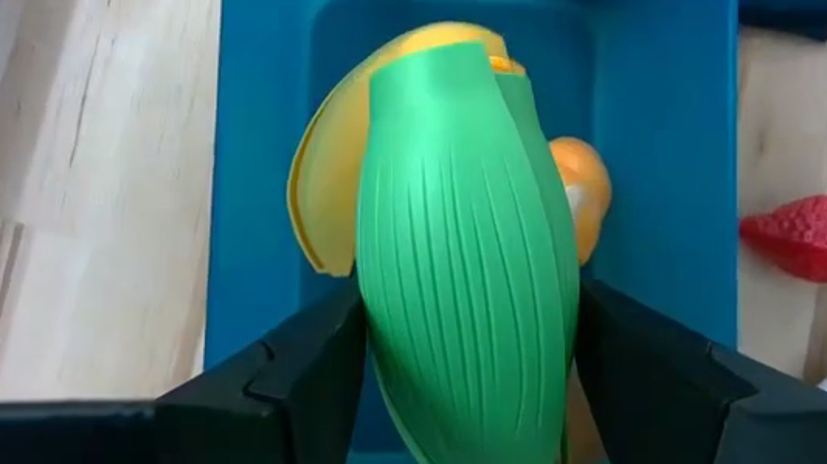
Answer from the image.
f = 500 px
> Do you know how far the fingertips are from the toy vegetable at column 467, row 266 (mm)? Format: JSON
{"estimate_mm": 29}
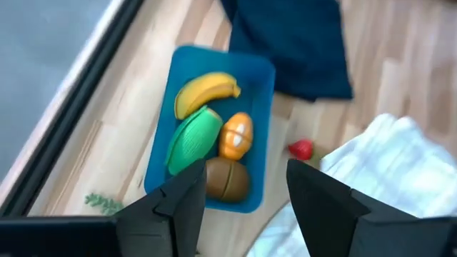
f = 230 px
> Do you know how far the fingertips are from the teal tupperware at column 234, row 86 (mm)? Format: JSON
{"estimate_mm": 235}
